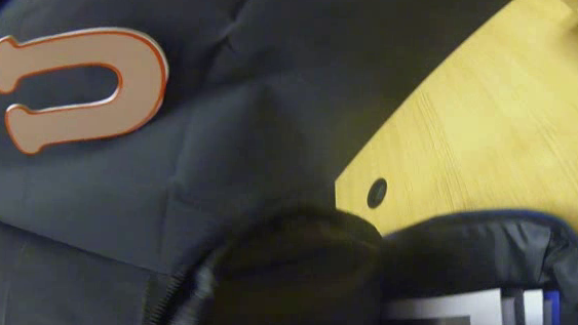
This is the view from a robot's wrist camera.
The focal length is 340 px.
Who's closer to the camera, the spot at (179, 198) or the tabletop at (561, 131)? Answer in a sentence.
Of the tabletop at (561, 131) and the spot at (179, 198), the one nearer the lens is the tabletop at (561, 131).
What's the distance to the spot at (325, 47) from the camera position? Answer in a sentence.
Seen from the camera, the spot at (325, 47) lies at a depth of 0.433 m.
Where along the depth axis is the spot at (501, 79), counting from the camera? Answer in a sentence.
In camera coordinates, the spot at (501, 79) has a depth of 0.329 m.
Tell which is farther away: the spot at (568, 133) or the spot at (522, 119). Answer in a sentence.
Seen from the camera, of the spot at (568, 133) and the spot at (522, 119) the further one is the spot at (522, 119).
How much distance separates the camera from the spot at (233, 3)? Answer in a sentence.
From the viewpoint of this photo, the spot at (233, 3) is 0.361 m away.
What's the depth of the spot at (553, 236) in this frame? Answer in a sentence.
The distance between the lens and the spot at (553, 236) is 0.171 m.
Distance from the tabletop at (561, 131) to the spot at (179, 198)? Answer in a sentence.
A straight line from the spot at (179, 198) to the tabletop at (561, 131) would be 0.606 m long.
